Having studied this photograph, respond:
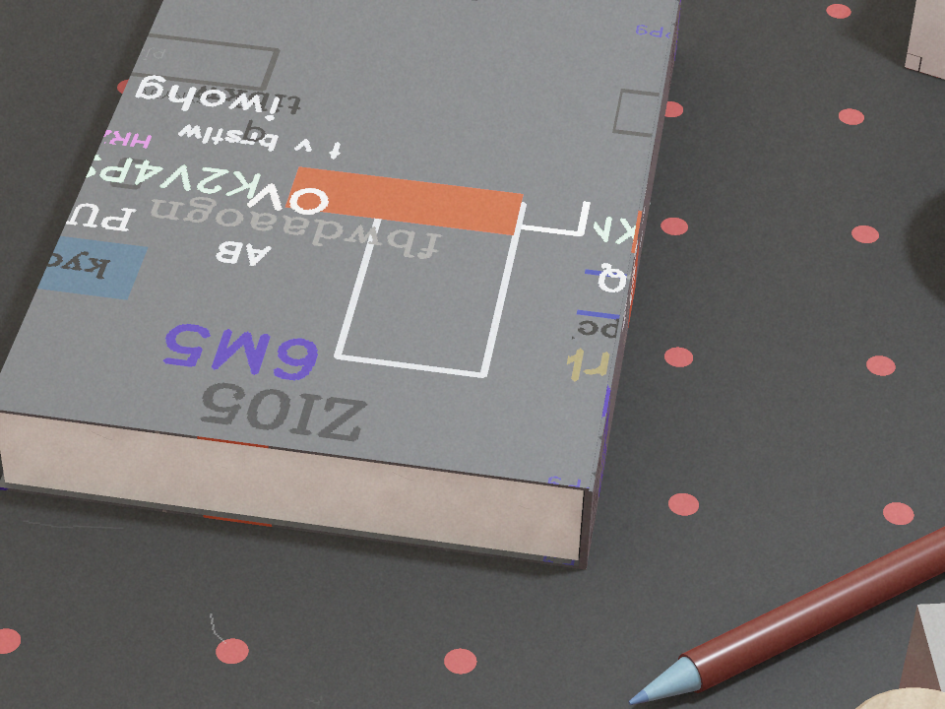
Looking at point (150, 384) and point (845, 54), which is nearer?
point (150, 384)

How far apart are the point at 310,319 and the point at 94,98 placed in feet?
0.520

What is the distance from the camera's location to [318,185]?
0.715 meters

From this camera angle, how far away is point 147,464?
25.75 inches

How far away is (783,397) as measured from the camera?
700mm

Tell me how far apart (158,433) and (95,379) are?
26 millimetres

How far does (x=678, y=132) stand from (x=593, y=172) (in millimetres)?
73

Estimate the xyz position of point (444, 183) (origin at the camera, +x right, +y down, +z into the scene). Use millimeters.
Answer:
(-8, -49, 717)

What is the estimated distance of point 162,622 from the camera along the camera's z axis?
0.635 m

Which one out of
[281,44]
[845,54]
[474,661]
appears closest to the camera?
[474,661]

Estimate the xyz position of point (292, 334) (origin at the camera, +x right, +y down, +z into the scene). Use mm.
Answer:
(-48, -5, 670)

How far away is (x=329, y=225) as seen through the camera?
0.703m

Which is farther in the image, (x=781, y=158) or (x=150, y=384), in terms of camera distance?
(x=781, y=158)

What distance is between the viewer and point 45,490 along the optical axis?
66.6cm

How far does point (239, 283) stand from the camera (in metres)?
0.684

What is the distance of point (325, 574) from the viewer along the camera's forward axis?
2.127ft

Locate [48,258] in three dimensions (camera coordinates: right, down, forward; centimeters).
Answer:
(-12.5, -2.8, 73.6)

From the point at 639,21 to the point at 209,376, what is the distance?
204mm

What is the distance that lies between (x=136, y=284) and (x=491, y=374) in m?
0.103

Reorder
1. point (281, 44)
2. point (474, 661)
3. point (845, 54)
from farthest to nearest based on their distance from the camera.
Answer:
point (845, 54) > point (281, 44) > point (474, 661)

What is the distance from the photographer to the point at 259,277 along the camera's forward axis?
2.251 ft
